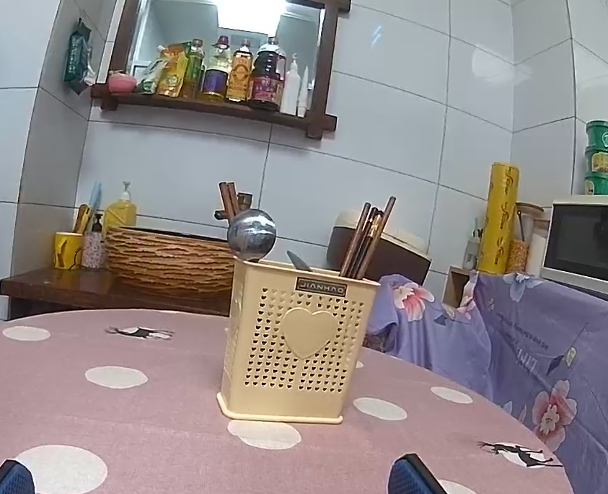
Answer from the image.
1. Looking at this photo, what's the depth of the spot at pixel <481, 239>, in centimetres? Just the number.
137.1
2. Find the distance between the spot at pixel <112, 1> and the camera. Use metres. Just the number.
1.267
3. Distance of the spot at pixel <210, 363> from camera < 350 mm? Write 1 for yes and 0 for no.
0
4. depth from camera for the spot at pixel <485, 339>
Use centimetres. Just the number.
110.7
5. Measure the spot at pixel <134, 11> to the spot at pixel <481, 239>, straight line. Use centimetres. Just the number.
135.3
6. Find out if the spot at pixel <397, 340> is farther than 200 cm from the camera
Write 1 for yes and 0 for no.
0
